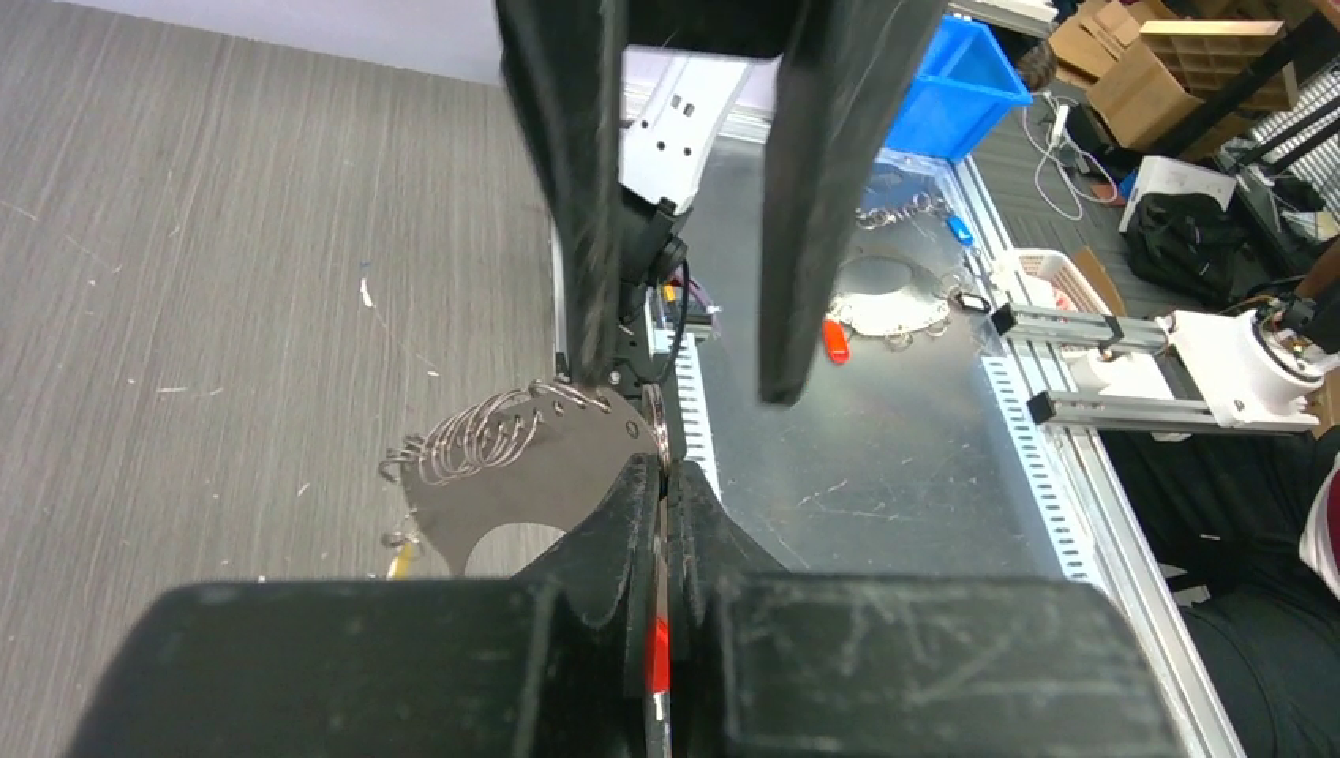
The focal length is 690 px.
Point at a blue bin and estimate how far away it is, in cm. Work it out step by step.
Pixel: (964, 90)
Edge pixels: (942, 156), (995, 41)
Size in the image = √((995 - 942)² + (156 - 41)²) = 127 px
True size ≈ 16.4 cm
Distance from the camera = focal length × true size / size in the image = 690 × 16.4 / 127 = 89.1 cm
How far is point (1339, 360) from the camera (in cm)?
75.2
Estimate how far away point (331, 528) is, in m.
0.450
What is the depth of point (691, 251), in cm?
68.0
